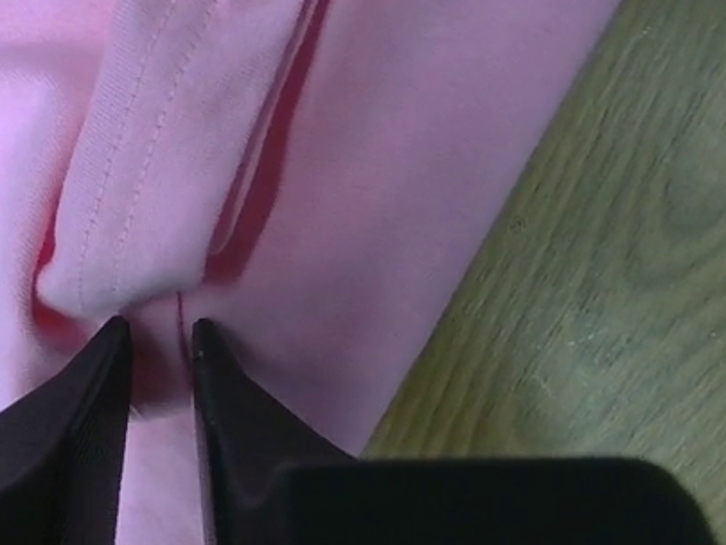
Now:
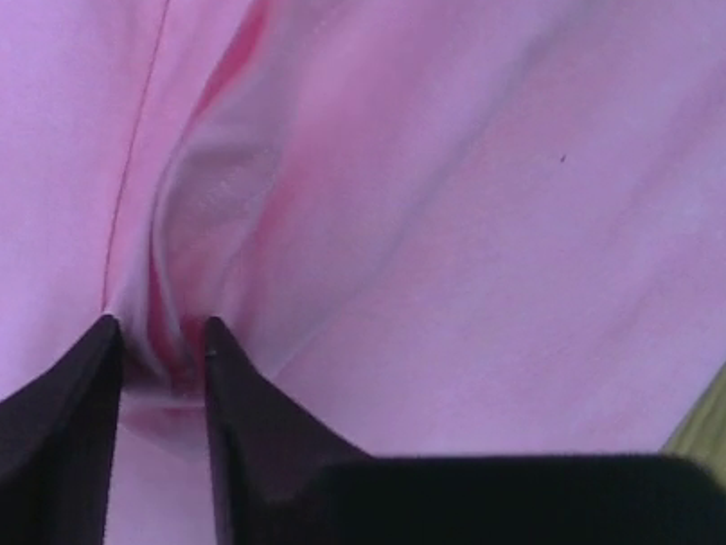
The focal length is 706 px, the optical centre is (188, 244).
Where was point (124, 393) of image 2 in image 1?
moved
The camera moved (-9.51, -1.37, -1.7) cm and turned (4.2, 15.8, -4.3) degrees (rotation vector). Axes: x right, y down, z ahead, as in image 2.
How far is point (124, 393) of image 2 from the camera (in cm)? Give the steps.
Same point in image 1: it moved, so can't triangulate
Depth by eye ~ 15.2 cm
